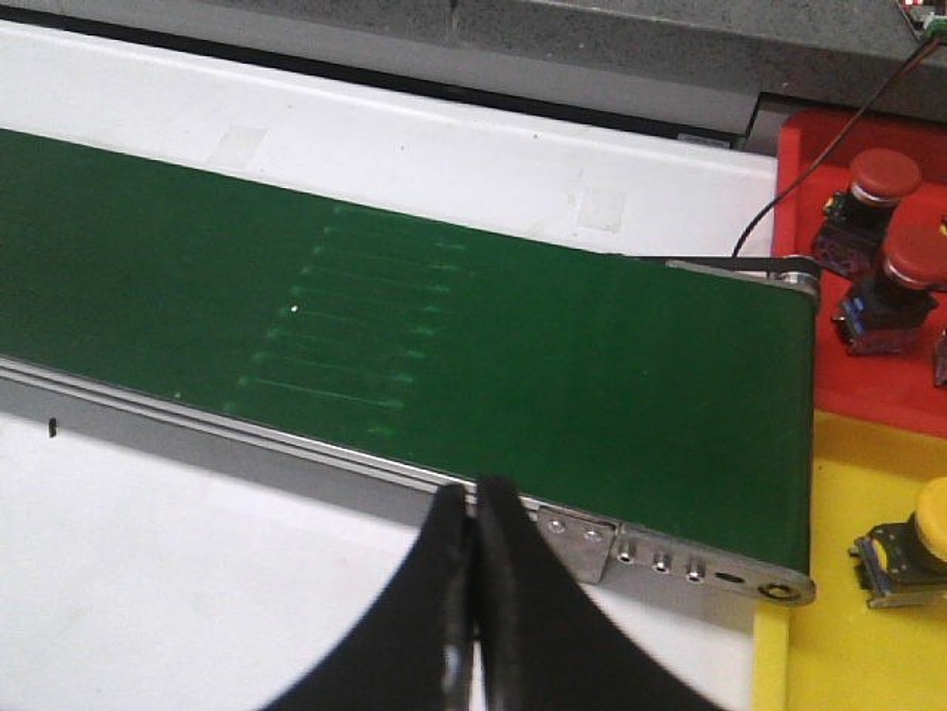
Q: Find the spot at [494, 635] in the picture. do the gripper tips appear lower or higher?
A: higher
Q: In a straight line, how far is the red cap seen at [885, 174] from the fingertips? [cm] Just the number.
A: 39.7
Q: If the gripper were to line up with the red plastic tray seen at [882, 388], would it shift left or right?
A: right
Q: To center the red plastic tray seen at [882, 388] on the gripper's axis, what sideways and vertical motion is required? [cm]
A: right 23.0, down 10.3
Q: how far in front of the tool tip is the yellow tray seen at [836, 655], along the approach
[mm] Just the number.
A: 168
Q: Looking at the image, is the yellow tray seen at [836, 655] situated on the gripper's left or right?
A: right
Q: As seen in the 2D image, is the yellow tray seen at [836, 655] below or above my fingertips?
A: below
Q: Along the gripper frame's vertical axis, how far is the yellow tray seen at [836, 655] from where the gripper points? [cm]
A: down 18.3
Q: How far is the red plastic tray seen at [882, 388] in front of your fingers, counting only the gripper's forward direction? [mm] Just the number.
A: 286
